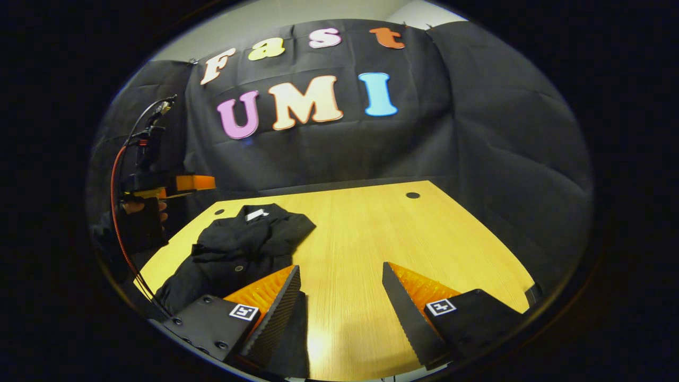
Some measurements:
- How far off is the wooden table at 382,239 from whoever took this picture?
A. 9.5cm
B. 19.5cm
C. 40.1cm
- C. 40.1cm
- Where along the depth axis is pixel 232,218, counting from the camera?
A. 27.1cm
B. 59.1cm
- B. 59.1cm
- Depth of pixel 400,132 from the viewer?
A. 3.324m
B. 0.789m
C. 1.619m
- B. 0.789m
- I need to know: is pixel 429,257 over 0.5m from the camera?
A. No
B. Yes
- A. No
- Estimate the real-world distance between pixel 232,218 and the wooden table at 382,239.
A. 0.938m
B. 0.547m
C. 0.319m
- B. 0.547m
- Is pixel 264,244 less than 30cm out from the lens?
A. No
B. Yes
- A. No
